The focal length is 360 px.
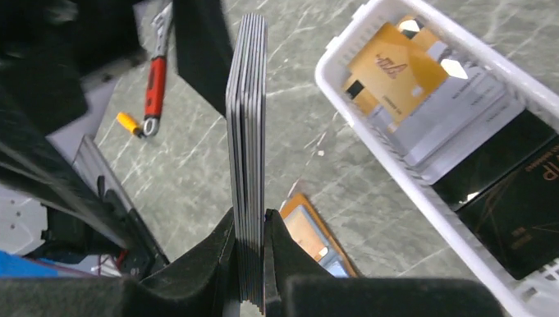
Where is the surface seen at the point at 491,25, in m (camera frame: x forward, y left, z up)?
(0.293, -0.170, 0.106)

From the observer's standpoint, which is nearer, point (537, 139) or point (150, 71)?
point (537, 139)

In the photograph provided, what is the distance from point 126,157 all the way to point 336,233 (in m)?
0.45

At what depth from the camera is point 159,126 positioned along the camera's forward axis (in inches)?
23.04

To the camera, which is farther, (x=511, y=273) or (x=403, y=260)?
(x=403, y=260)

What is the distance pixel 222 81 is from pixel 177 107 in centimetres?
38.5

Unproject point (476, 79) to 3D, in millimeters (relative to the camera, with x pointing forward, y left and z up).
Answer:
(272, -147, 59)

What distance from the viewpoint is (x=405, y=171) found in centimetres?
27.9

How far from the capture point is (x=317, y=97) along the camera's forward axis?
15.35 inches

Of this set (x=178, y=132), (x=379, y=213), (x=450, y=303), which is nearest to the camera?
(x=450, y=303)

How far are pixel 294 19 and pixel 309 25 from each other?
0.03m

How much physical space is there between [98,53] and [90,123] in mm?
658

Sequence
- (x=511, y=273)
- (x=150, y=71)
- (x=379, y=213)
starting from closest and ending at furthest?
(x=511, y=273)
(x=379, y=213)
(x=150, y=71)

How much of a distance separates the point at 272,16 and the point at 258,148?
0.41 m

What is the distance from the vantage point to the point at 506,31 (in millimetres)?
285

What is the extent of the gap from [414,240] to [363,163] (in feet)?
0.28

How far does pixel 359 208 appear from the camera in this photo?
336 millimetres

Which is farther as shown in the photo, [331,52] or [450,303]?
[331,52]

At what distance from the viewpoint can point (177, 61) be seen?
21.7 centimetres

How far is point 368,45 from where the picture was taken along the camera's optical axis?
1.120 ft

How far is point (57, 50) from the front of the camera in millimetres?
160

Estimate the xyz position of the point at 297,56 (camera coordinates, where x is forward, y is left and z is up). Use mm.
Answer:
(419, -20, 118)

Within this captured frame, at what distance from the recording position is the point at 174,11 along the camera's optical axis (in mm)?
191
